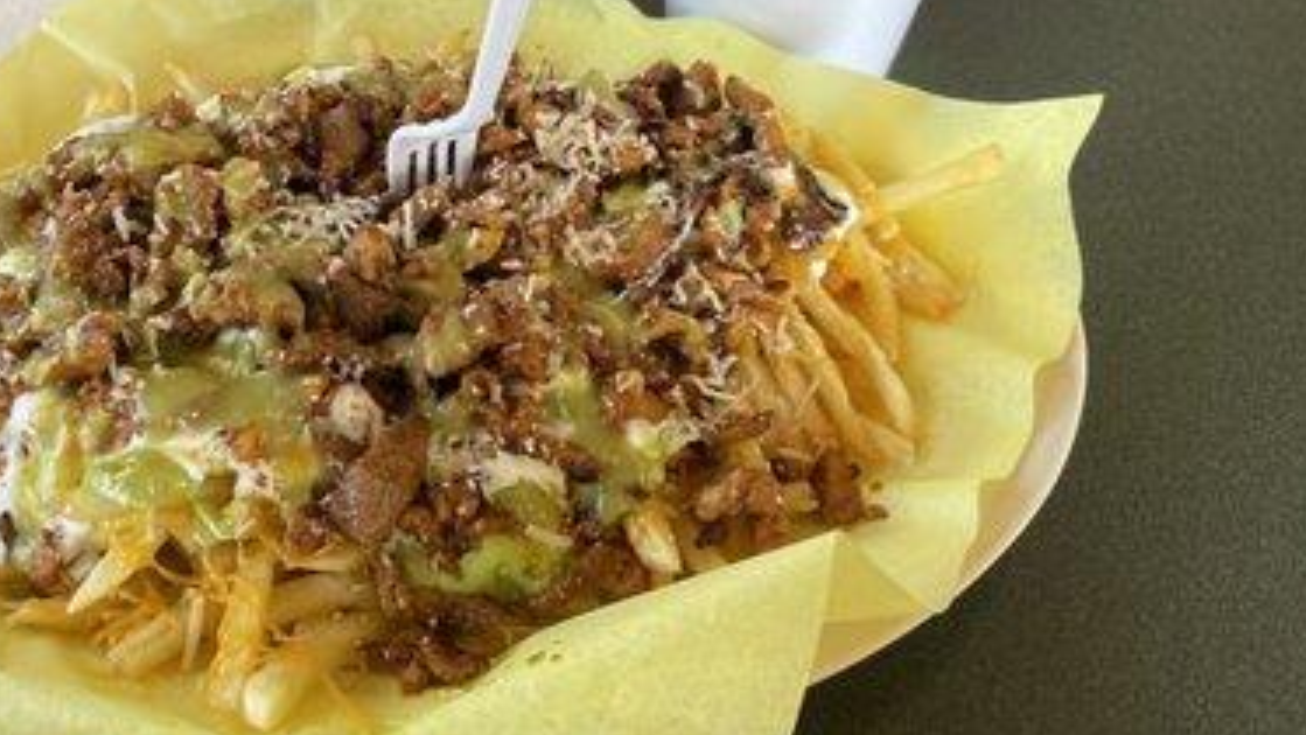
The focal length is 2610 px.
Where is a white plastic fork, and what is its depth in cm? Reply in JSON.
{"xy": [502, 15], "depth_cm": 63.5}
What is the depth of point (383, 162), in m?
0.670
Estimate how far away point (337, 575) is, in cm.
59.9
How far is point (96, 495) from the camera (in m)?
0.596
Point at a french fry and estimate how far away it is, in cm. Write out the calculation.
Location: (863, 355)
Opposite edges: (807, 288), (912, 432)
Size in pixels = sqrt((912 - 807)^2 + (432 - 288)^2) = 178 px
Actual size: about 4.4 cm
Depth = focal length * actual size / size in pixels = 2610 * 4.4 / 178 = 64.5 cm
